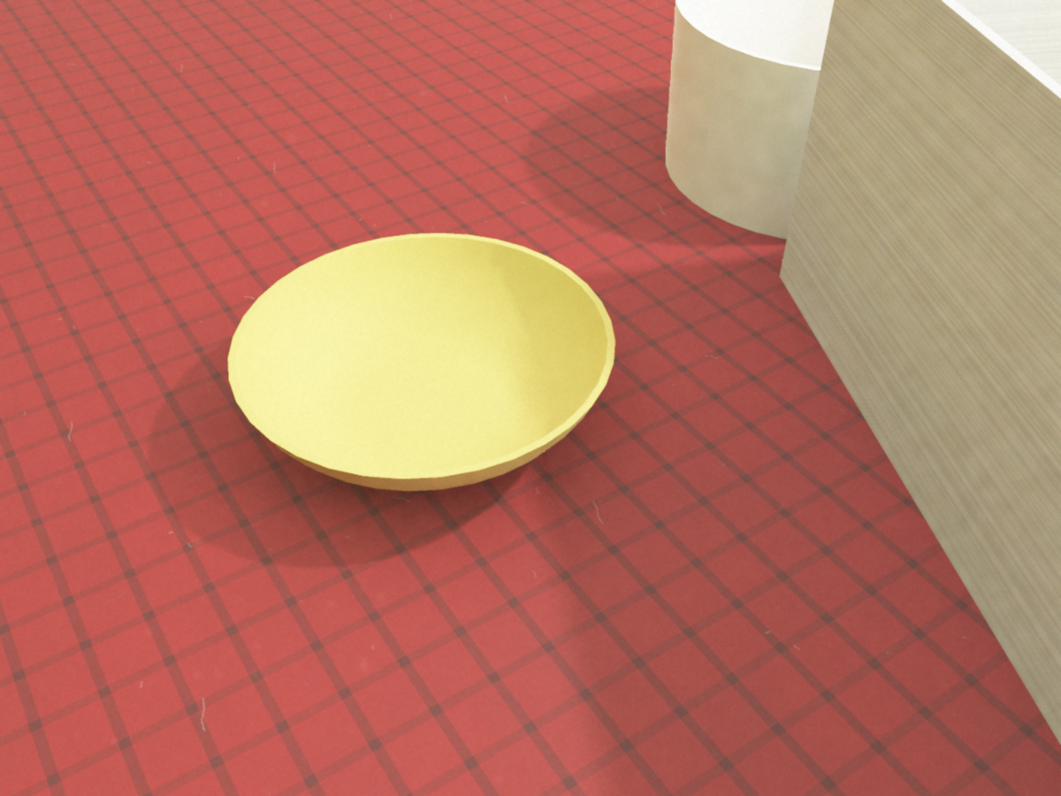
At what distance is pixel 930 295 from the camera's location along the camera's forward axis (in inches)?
14.87

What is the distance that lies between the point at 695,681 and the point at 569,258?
253mm

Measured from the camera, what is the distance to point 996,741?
33.1 centimetres

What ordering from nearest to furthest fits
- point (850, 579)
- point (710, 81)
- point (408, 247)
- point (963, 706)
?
point (963, 706) → point (850, 579) → point (408, 247) → point (710, 81)

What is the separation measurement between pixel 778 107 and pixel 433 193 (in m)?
0.195

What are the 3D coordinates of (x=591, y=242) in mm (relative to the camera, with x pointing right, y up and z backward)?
(32, 82, -544)

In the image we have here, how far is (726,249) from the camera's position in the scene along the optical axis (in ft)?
1.767

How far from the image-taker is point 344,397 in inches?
17.61

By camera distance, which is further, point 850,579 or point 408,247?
point 408,247

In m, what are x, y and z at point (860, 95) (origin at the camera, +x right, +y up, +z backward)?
(0.133, 0.122, -0.413)

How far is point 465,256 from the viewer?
479 millimetres

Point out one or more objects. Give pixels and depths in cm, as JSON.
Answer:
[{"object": "bowl", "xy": [422, 360], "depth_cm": 46.6}]

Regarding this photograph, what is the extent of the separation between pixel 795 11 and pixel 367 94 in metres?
0.274

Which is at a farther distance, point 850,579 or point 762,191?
point 762,191

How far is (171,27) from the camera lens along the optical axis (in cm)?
75.3

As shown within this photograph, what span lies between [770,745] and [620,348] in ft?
0.668

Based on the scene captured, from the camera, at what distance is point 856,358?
1.459 feet

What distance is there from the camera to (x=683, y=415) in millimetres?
445
